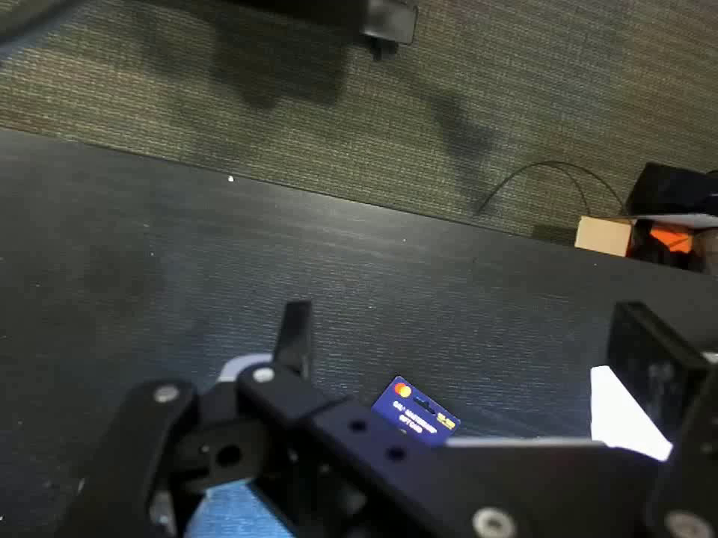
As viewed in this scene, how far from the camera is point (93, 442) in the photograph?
19.67 inches

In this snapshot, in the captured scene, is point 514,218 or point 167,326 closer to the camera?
point 167,326

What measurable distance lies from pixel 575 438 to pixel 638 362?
1.754 ft

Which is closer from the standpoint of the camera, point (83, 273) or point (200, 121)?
point (83, 273)

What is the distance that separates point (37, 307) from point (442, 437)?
1.335 ft

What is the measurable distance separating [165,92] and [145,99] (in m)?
0.047

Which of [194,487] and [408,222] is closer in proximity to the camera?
[194,487]

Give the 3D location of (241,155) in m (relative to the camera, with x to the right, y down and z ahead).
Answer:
(-0.282, -0.271, 1.316)

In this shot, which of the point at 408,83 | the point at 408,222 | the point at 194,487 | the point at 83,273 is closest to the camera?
the point at 194,487

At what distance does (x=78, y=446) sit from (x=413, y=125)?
3.659 feet

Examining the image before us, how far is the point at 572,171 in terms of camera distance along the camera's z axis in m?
1.516

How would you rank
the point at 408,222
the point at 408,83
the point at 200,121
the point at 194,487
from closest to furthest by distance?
the point at 194,487 → the point at 408,222 → the point at 200,121 → the point at 408,83

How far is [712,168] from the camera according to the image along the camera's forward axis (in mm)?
1611

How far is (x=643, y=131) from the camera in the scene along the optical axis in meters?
1.539

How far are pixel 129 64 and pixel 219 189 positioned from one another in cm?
92.1

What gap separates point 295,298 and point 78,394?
0.686 ft

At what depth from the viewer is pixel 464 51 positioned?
4.560ft

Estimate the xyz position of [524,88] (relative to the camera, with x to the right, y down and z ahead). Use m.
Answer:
(0.435, -0.475, 1.442)

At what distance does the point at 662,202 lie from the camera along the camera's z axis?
149.2cm

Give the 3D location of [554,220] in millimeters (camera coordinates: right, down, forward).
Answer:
(547, -135, 1533)

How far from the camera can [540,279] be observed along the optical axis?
57.5cm

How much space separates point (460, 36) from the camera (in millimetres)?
1382

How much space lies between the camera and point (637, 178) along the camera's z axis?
5.133 feet
